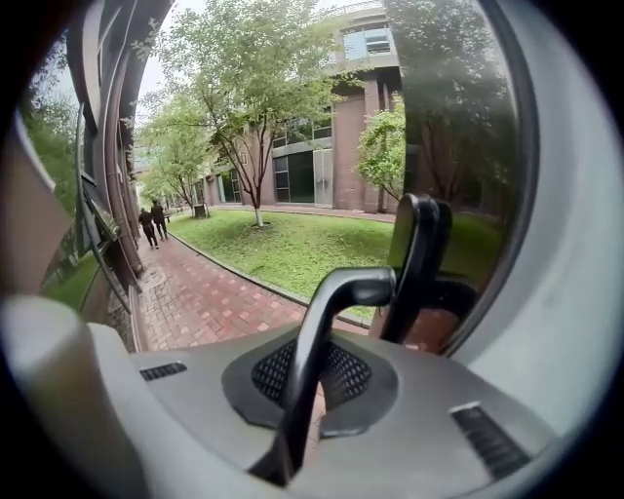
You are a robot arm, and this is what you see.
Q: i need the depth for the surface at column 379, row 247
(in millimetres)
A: The depth is 2673 mm.
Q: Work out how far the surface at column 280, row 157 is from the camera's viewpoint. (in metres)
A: Roughly 6.557 m.
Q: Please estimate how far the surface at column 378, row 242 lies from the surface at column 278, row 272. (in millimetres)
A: Close to 2080 mm.
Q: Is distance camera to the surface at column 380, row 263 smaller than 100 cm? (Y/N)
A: N
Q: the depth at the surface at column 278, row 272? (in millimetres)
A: Maybe 2083 mm.
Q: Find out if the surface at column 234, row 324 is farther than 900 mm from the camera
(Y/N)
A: Y
